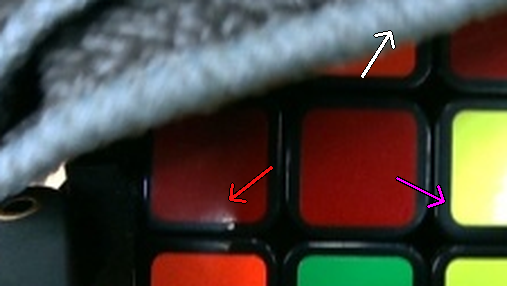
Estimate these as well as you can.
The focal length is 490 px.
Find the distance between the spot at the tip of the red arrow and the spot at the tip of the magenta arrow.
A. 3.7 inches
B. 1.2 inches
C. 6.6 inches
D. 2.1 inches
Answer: B
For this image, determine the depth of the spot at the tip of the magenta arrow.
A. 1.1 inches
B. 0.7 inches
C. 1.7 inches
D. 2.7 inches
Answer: D
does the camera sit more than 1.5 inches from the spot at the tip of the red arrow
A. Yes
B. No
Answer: A
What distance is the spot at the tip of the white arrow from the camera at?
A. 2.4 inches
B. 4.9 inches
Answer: A
